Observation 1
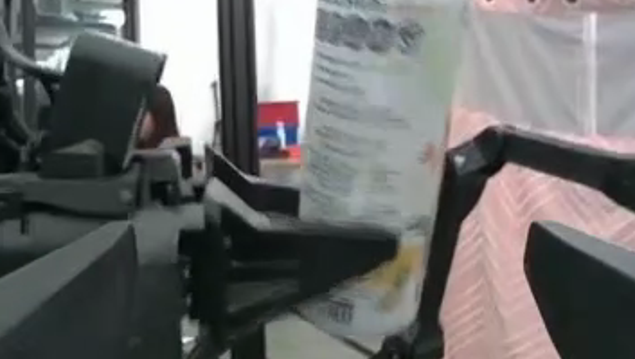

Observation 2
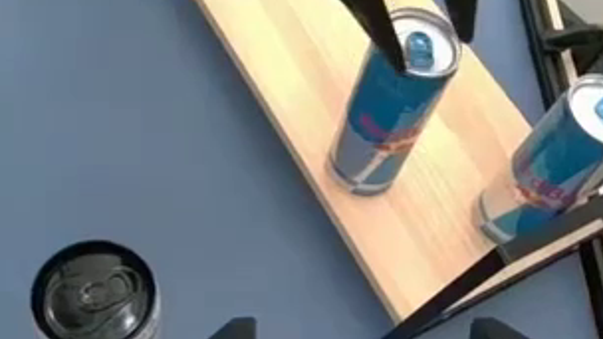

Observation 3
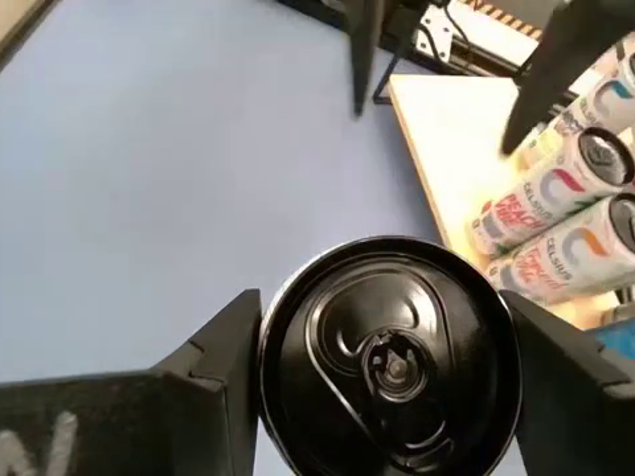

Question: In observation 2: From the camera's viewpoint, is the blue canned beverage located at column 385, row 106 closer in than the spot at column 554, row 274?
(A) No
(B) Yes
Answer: (B)

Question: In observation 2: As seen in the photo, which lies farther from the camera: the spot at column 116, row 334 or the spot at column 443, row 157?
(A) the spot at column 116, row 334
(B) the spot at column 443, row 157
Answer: (B)

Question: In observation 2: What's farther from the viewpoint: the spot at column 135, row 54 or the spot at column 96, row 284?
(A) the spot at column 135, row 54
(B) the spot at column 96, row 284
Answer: (A)

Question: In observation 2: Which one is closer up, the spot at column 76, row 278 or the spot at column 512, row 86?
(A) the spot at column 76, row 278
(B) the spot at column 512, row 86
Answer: (A)

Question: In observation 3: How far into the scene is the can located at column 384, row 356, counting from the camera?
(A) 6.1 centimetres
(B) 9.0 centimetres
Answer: (B)

